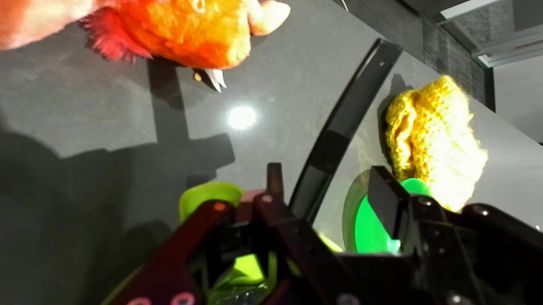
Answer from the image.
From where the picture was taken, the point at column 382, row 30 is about two thousand two hundred sixty-six millimetres away.
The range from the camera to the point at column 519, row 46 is three thousand ninety-four millimetres.
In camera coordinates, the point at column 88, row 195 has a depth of one hundred eighty-two millimetres.
